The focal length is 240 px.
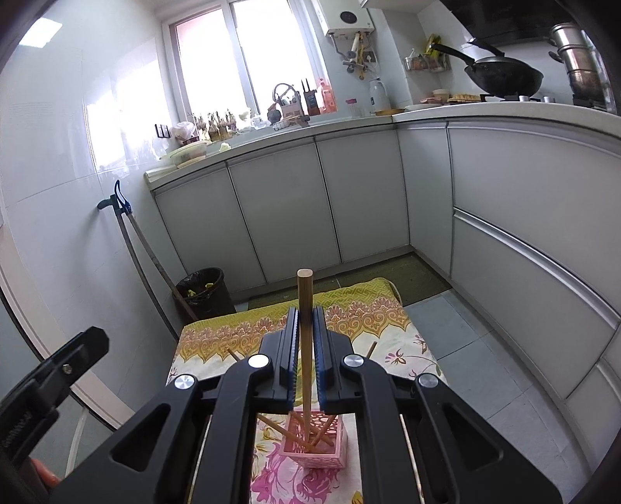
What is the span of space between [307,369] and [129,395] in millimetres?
731

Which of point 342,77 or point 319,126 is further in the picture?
point 342,77

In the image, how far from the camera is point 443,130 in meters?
0.655

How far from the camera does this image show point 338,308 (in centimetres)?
59.7

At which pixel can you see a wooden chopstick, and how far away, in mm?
(305, 306), 120 mm

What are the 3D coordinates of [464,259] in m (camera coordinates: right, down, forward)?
(0.608, 0.011, 0.774)

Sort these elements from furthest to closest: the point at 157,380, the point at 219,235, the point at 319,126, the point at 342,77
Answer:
the point at 342,77
the point at 219,235
the point at 319,126
the point at 157,380

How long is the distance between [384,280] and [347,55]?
1.500m

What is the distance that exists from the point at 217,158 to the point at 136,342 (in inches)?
31.67

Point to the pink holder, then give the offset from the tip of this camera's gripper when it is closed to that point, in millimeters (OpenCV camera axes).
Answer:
(321, 447), offset (20, 236, 132)

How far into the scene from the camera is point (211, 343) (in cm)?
56.9

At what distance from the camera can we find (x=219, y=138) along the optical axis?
1.395 m

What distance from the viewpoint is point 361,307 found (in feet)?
1.883

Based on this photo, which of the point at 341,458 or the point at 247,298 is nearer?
the point at 341,458

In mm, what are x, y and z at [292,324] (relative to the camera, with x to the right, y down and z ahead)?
(-6, 31, 104)

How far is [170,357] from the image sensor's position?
2.593 feet

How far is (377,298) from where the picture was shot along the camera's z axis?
1.954 ft

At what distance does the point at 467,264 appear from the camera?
30.10 inches

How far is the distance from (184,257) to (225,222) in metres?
0.301
